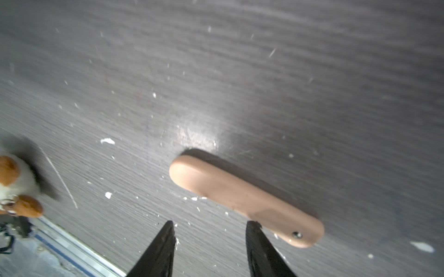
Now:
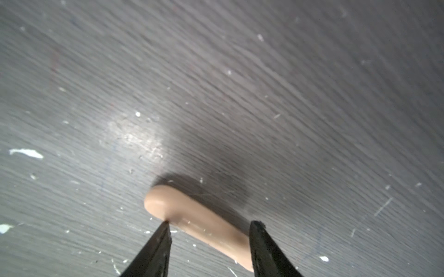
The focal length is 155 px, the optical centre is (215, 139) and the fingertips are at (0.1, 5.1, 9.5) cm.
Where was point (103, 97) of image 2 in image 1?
[132, 89]
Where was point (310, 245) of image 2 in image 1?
[384, 221]
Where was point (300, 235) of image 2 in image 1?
[360, 204]
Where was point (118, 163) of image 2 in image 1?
[152, 138]
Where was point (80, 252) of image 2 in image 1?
[147, 214]
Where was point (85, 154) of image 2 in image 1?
[133, 135]
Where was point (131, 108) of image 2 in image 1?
[149, 91]
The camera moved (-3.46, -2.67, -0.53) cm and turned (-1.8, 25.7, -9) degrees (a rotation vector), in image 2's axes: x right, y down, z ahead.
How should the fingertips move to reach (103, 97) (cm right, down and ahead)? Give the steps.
Match in image 1: (132, 89)
Lens distortion: small
With the camera's turn undone = (132, 89) rotated by (1.8, -25.7, 9) degrees = (17, 32)
Shift in x = 17 - 103 = -86 px
Pixels from centre = 17 - 215 = -198 px
Depth = (focal length · move right - pixels from centre · move ahead) / shift = (155 · (-3.46) - (-198) · (-0.53)) / (-86) = (-536.3 - 104.94) / (-86) = -641.24 / (-86) = 7.5 cm
Right of the camera = (x - centre x) · depth / focal length = (103 - 215) · 7.5 / 155 = -5.4 cm
Down from the camera = (y - centre y) · depth / focal length = (97 - 139) · 7.5 / 155 = -2.0 cm
From the fingertips = (right, down, depth) - fingertips = (-5.4, -2.0, 7.5) - (0.1, 5.1, 9.5) = (-5.5, -7.1, -2.0) cm
Between the fingers? no
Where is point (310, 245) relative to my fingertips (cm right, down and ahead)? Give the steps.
Match in image 1: (384, 221)
Lens distortion: small
With the camera's turn undone = (384, 221) rotated by (1.8, -25.7, 9) degrees = (267, 208)
Shift in x = 267 - 310 = -43 px
Pixels from centre = 267 - 215 = 52 px
Depth = (focal length · move right - pixels from centre · move ahead) / shift = (155 · (-3.46) - 52 · (-0.53)) / (-43) = (-536.3 - (-27.56)) / (-43) = -508.74 / (-43) = 11.8 cm
Right of the camera ≈ 7.3 cm
Down from the camera ≈ 7.5 cm
From the fingertips = (right, down, depth) - fingertips = (7.3, 7.5, 11.8) - (0.1, 5.1, 9.5) = (7.2, 2.4, 2.3) cm
Between the fingers? no
